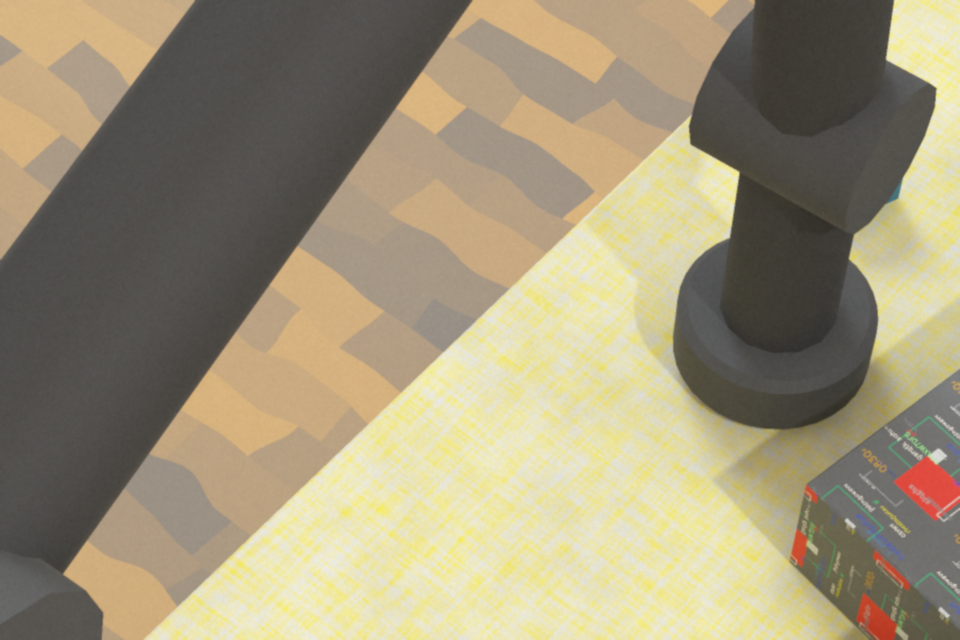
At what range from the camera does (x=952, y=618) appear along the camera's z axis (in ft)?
3.132

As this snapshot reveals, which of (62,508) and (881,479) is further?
(881,479)

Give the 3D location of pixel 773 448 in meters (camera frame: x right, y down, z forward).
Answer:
(0.124, 0.054, 1.071)

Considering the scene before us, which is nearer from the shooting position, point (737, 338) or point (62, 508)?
point (62, 508)

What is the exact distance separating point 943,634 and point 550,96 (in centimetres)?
148.4

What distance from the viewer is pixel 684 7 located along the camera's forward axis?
2474 mm

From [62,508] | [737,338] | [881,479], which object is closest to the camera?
[62,508]

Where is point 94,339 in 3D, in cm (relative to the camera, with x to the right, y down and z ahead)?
(-8.0, 0.4, 52.3)

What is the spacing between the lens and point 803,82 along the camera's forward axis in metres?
0.910

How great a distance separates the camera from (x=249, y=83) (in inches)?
21.21

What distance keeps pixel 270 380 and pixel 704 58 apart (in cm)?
54.7

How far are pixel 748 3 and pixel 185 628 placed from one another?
5.144ft

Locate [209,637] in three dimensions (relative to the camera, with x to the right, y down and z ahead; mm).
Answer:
(-109, 127, 1017)

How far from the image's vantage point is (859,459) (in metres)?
0.995

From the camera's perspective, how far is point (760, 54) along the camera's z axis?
91.8 centimetres

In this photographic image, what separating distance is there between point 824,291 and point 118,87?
1478mm

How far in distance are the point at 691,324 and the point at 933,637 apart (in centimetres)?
17.4

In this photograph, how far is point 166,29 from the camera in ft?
8.044

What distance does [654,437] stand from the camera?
1.074 meters

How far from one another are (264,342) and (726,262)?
123.3 centimetres

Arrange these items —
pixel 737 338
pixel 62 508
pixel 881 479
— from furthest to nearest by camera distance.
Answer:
pixel 737 338 → pixel 881 479 → pixel 62 508

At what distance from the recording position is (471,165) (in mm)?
2358
